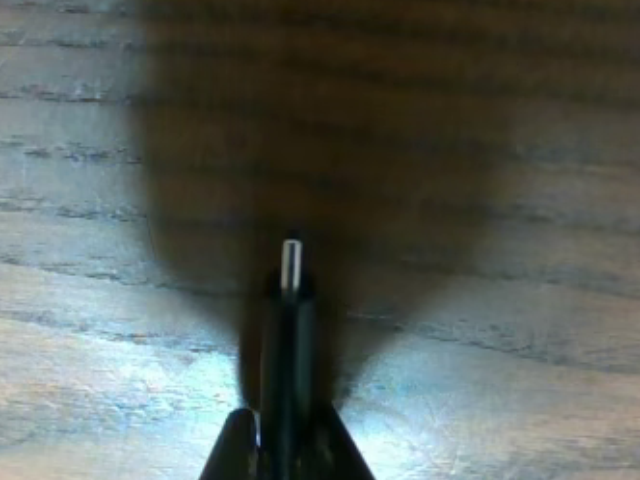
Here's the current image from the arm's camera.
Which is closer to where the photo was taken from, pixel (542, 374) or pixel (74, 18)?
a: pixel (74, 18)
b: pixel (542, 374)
a
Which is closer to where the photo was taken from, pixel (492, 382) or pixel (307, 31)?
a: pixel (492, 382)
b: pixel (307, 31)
b
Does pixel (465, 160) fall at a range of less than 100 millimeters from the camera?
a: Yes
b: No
a
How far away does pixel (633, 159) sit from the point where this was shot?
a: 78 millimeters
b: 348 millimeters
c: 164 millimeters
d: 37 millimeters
a
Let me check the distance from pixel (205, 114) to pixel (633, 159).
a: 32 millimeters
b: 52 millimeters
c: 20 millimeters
b
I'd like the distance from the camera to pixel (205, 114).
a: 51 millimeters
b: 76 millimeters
b
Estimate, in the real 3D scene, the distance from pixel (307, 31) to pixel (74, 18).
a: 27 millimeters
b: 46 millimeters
a
